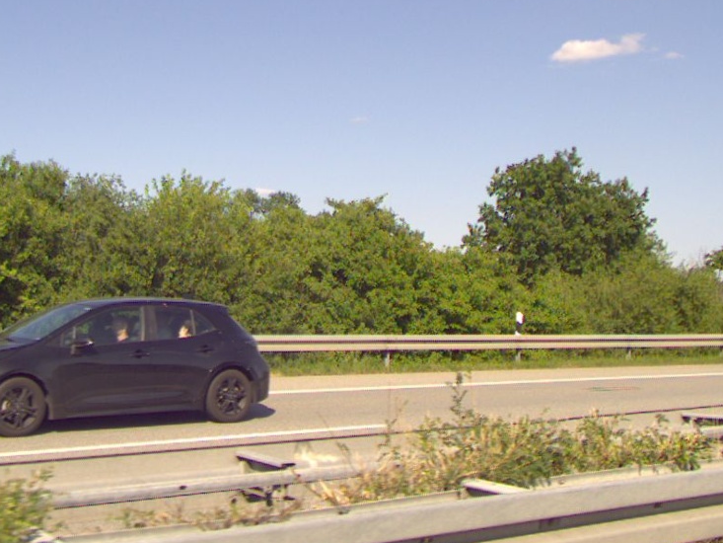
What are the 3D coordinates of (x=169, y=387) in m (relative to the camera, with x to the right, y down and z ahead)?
(-2.23, 1.29, 11.03)

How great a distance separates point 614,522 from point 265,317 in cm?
839

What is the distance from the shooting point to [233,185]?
23944mm

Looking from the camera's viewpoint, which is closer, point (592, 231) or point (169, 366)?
point (169, 366)

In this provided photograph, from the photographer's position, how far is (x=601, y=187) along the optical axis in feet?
155

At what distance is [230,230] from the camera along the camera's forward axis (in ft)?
76.0

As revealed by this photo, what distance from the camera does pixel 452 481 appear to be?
4185 millimetres

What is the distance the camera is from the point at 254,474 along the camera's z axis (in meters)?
4.78

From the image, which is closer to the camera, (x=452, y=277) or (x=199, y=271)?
(x=199, y=271)

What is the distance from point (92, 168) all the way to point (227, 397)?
1123 centimetres

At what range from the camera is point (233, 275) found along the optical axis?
73.6 feet

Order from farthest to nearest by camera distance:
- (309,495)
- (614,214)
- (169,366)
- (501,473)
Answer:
1. (614,214)
2. (169,366)
3. (309,495)
4. (501,473)

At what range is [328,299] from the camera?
81.3ft

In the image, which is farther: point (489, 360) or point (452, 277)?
point (452, 277)

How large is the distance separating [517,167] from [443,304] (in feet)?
82.3

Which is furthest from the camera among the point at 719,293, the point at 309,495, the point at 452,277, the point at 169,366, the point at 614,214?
the point at 614,214

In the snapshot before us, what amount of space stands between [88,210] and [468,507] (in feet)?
58.9

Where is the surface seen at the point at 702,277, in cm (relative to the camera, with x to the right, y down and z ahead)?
(1079, 21, 3358)

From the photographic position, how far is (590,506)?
411cm

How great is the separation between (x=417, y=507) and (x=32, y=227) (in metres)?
17.6

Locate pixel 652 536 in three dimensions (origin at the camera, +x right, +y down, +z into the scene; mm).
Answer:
(1204, 1075, 4343)

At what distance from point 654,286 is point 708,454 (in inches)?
1031

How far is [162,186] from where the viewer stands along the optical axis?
919 inches
